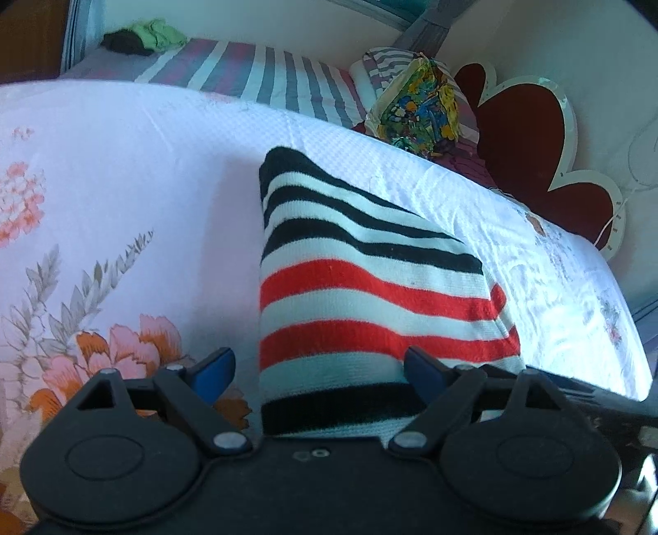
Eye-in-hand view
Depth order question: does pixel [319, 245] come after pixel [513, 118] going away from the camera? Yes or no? No.
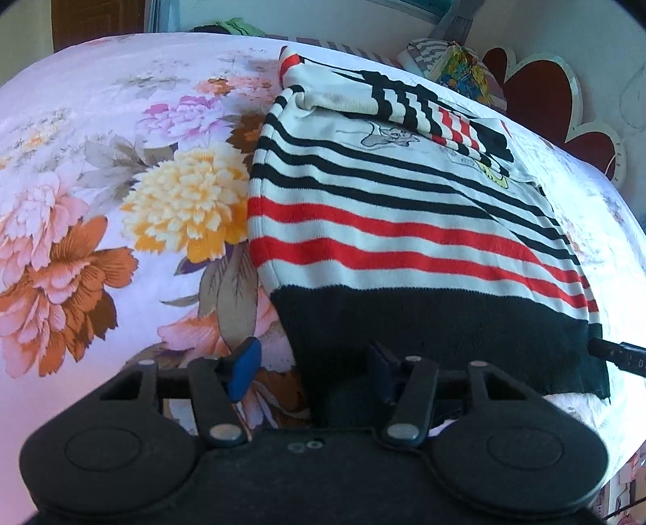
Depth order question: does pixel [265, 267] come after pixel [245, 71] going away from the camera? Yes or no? No.
